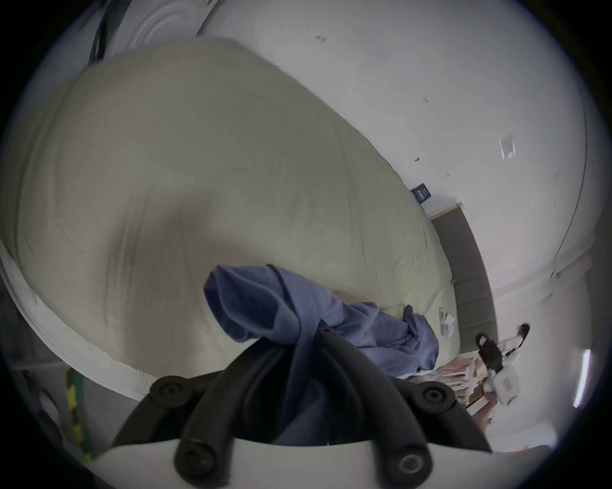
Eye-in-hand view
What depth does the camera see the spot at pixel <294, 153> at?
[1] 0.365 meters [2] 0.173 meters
[1] 0.365 meters
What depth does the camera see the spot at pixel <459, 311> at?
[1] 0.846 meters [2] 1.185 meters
[1] 0.846 meters
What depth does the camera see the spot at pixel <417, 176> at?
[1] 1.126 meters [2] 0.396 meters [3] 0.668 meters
[1] 1.126 meters
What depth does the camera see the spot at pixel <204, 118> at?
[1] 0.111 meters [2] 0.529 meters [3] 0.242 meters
[3] 0.242 meters
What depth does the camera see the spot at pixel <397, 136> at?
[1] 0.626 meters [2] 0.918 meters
[2] 0.918 meters
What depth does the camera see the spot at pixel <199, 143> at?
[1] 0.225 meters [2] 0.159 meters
[1] 0.225 meters
